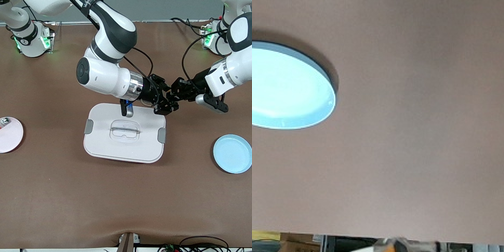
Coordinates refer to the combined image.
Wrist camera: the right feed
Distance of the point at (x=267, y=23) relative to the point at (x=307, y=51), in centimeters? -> Approximately 6.1 centimeters.
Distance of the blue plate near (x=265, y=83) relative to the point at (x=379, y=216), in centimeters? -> Approximately 55.2 centimeters.
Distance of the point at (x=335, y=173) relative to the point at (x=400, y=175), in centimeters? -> Approximately 12.8 centimeters.
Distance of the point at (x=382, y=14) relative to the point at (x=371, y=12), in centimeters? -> Approximately 1.2 centimeters.
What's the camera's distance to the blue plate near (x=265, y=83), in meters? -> It's about 0.585 meters away.
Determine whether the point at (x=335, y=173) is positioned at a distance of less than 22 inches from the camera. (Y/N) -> N
